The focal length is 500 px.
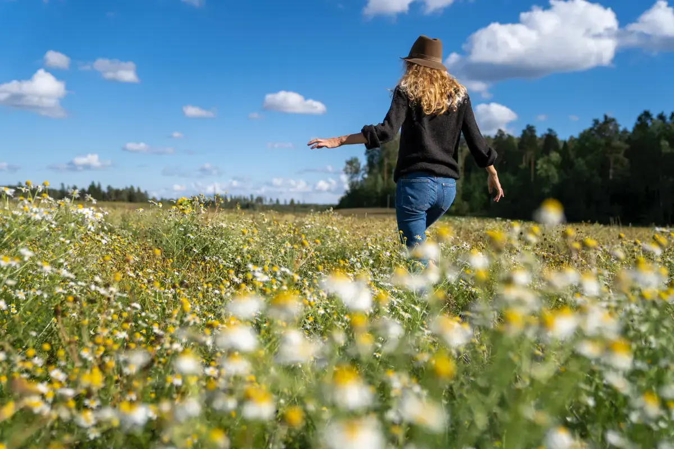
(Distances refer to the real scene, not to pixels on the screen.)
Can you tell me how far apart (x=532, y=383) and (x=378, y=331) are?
32.6 inches

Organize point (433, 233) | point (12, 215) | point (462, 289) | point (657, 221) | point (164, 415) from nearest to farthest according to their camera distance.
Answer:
point (164, 415) → point (12, 215) → point (462, 289) → point (433, 233) → point (657, 221)

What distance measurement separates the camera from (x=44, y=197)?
429cm

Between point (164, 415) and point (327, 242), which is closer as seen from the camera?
point (164, 415)

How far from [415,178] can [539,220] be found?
211cm

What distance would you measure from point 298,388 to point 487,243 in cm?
499

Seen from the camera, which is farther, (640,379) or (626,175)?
(626,175)

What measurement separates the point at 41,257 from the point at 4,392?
1.58m

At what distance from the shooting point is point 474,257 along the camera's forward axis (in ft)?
9.94

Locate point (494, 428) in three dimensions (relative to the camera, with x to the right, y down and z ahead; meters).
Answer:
(0.68, 0.88, 2.17)

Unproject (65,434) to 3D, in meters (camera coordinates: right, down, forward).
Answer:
(-1.15, 0.90, 2.15)

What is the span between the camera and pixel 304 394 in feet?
7.43

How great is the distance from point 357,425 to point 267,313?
146 cm

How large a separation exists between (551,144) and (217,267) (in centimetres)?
5537

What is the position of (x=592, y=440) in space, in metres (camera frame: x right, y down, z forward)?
(1.08, 0.91, 2.13)

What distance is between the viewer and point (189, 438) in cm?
192

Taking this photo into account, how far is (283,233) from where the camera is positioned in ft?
21.6

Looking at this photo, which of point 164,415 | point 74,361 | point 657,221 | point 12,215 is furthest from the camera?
point 657,221

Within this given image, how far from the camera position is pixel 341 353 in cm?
262

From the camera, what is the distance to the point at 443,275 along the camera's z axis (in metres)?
4.01

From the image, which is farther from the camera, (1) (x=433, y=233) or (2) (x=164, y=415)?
(1) (x=433, y=233)

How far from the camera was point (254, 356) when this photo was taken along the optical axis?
85.8 inches

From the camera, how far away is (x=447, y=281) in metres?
4.10
